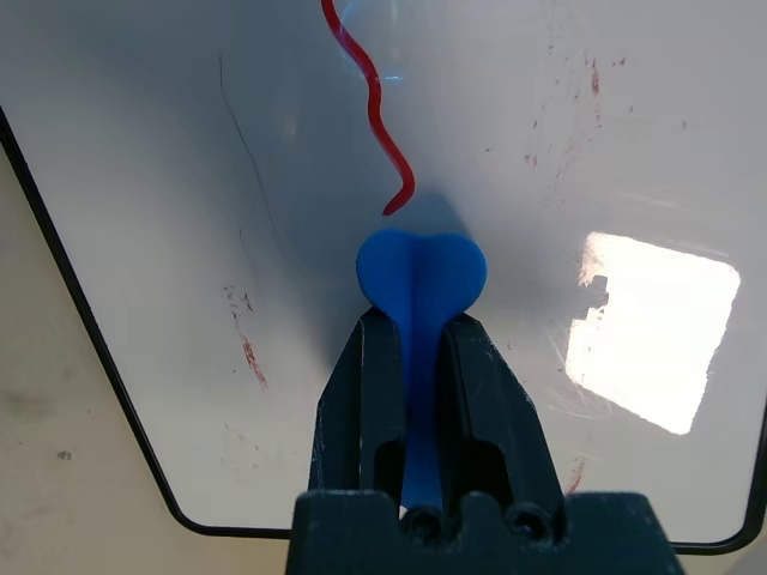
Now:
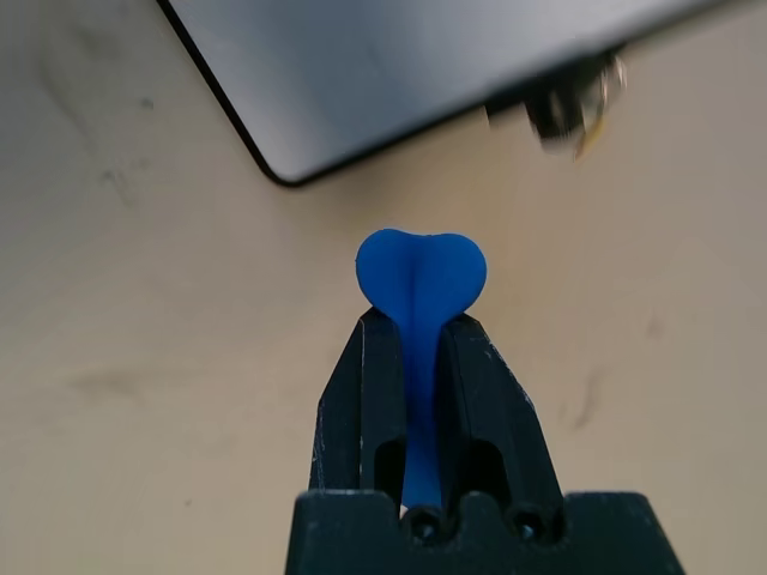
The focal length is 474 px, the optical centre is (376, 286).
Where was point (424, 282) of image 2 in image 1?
moved
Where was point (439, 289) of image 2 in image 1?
moved
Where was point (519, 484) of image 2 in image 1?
on the gripper
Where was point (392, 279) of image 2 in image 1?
moved
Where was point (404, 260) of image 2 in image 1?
moved
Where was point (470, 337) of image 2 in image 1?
on the gripper
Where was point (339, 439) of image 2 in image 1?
on the gripper
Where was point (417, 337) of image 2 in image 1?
moved
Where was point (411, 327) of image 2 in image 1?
moved
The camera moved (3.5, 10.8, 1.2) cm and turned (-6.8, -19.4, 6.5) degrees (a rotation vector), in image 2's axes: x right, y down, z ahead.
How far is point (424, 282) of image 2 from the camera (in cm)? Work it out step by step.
Same point in image 1: it moved, so can't triangulate
Estimated depth ≈ 10.4 cm
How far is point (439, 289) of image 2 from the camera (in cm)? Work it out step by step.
Same point in image 1: it moved, so can't triangulate
Estimated depth ≈ 10.3 cm
